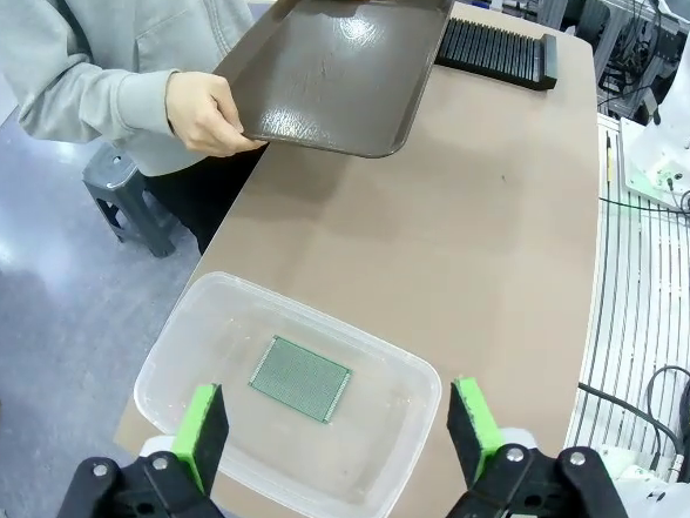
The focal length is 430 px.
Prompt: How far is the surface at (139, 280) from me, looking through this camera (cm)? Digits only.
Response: 158.2

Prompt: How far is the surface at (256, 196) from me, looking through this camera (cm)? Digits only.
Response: 67.9

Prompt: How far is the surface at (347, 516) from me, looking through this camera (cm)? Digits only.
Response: 40.7

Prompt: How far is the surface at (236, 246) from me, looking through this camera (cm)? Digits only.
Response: 63.9

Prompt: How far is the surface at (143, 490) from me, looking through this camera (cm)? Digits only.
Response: 8.6

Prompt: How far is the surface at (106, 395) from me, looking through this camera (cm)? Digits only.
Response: 136.9

